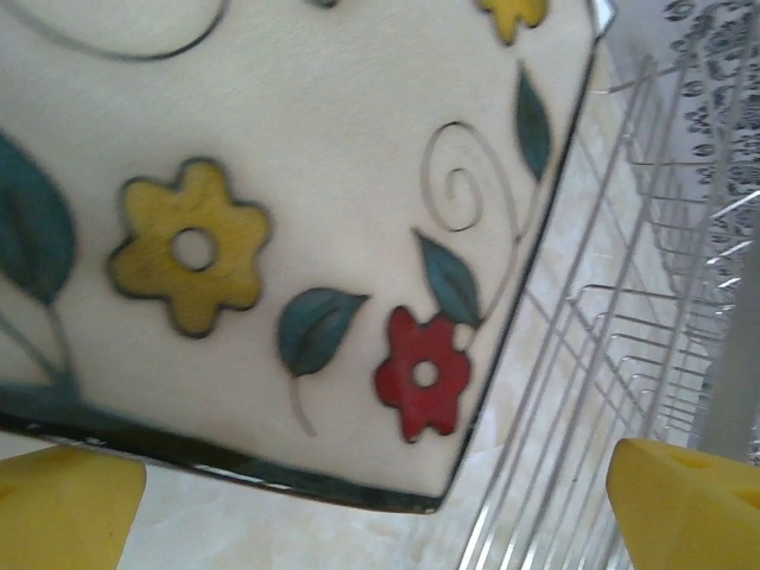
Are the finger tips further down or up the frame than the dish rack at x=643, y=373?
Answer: down
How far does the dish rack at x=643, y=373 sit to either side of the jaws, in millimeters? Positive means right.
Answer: +254
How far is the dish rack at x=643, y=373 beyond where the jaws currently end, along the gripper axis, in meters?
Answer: 0.293
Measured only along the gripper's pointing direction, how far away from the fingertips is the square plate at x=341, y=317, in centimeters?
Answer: 4.0
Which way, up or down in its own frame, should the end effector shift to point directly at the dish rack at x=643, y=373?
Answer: down
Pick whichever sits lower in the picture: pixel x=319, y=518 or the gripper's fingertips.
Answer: pixel x=319, y=518
